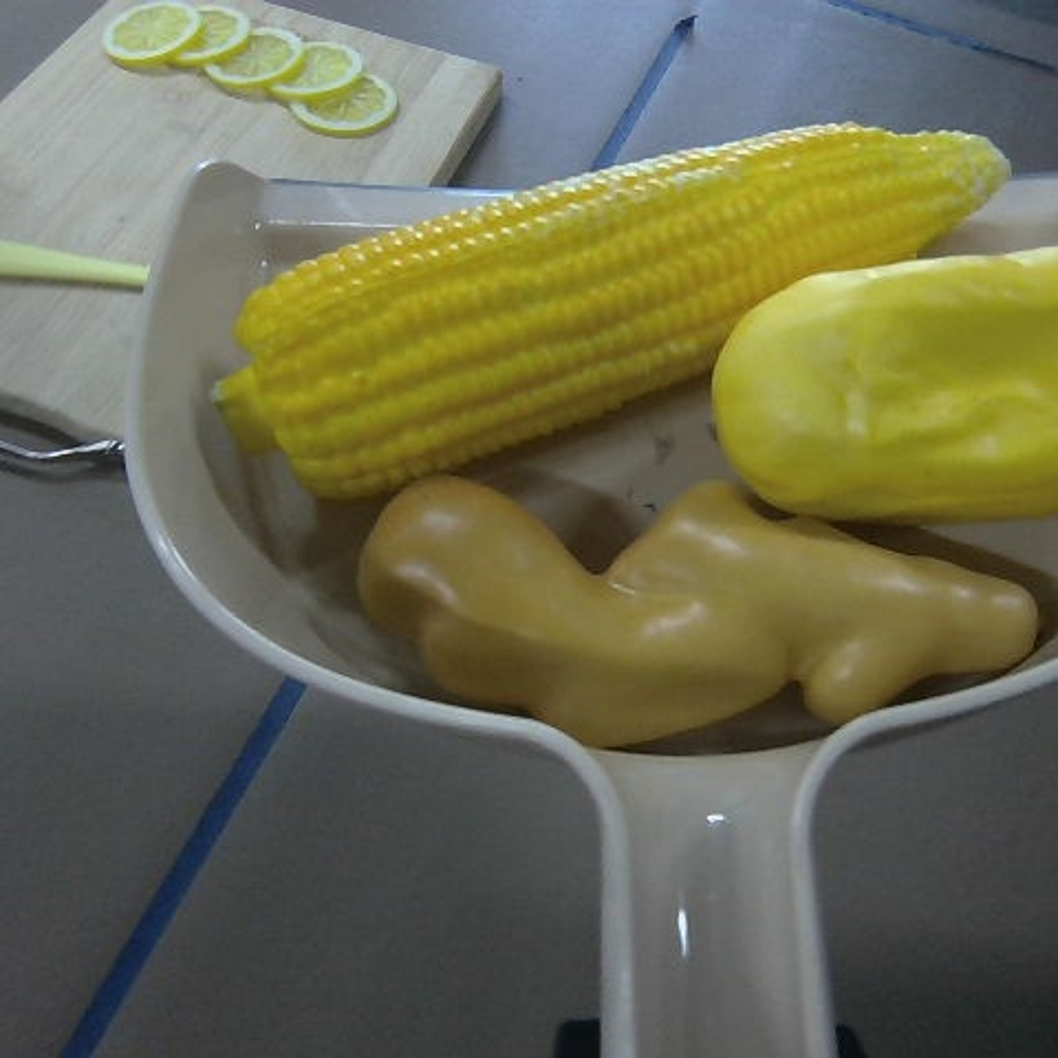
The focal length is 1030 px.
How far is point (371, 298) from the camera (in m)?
0.20
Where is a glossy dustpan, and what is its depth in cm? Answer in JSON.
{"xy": [710, 946], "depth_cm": 13.9}
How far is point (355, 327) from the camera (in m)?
0.20
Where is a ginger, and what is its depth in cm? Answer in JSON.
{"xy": [730, 605], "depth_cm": 18.3}
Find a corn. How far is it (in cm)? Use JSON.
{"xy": [461, 336], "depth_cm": 20.0}
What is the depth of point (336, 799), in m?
0.40
